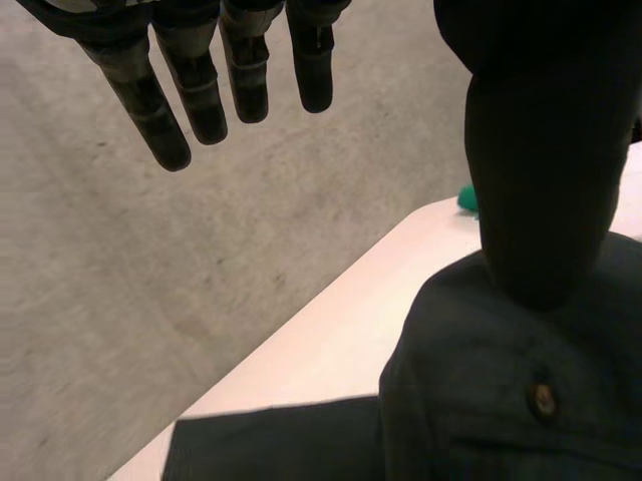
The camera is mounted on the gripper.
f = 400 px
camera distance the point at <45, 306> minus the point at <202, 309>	-12 centimetres
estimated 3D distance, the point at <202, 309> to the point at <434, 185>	70 centimetres
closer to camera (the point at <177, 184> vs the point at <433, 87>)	the point at <177, 184>
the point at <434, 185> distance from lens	107 centimetres
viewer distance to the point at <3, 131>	55 centimetres
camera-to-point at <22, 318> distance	53 centimetres
